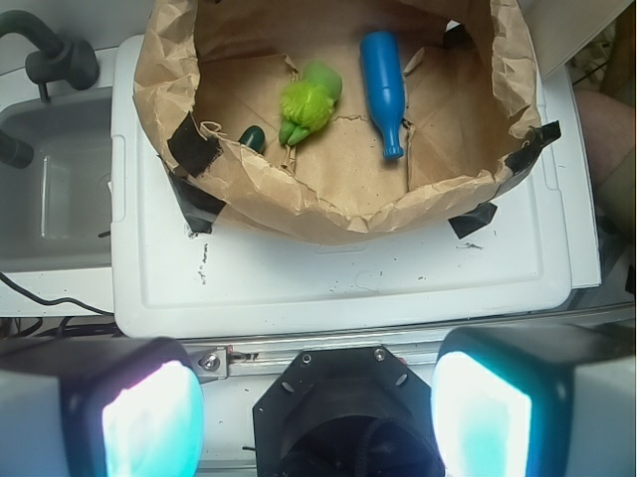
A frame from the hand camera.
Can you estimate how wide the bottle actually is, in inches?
About 1.3 inches.
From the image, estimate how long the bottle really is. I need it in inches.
About 4.5 inches.
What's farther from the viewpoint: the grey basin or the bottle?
The grey basin.
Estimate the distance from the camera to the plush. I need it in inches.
About 10.6 inches.
